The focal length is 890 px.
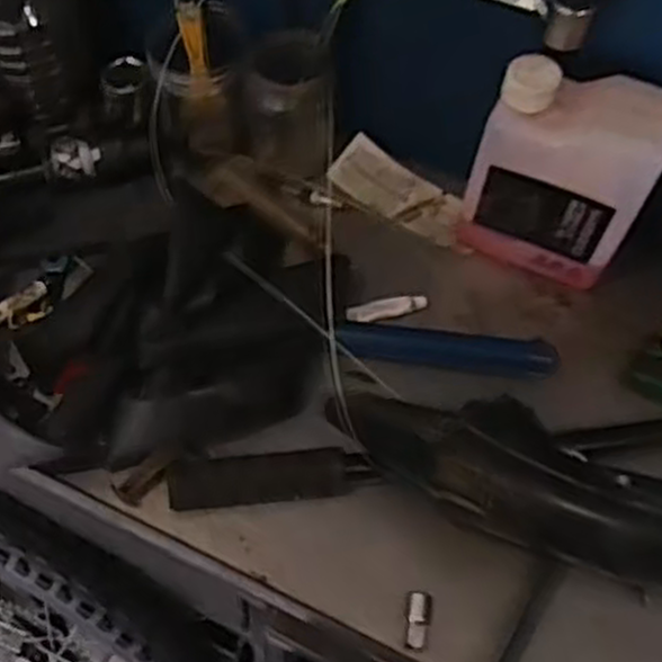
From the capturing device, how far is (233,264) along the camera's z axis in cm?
70.1

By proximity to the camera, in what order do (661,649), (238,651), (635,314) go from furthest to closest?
(238,651), (635,314), (661,649)

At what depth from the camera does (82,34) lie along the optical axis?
0.797 m

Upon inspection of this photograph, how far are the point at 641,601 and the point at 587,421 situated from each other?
0.494ft

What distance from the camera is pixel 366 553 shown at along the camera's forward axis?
0.630 m

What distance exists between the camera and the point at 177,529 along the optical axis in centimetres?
63.2

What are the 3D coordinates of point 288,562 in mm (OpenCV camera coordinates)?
(-31, 165, 627)

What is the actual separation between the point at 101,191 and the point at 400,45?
28.0cm

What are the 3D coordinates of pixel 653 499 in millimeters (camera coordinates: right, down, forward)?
(223, 118, 647)

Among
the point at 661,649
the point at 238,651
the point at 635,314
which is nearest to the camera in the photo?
the point at 661,649

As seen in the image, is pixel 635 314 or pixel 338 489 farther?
pixel 635 314

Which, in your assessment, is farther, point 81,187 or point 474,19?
point 81,187

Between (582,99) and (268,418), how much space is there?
321 millimetres

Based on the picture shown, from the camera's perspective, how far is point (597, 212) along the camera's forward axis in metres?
0.683

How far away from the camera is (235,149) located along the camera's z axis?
81.5cm

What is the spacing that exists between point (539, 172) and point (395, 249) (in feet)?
0.473

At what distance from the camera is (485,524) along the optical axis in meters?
0.631

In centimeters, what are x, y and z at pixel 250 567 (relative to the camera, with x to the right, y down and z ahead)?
(-5.8, 16.8, 62.2)

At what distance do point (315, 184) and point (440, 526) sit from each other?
325mm

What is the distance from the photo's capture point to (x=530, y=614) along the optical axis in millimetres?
611

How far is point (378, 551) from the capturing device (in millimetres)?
629

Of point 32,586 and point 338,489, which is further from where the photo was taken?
point 32,586

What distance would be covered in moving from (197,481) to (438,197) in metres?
0.342
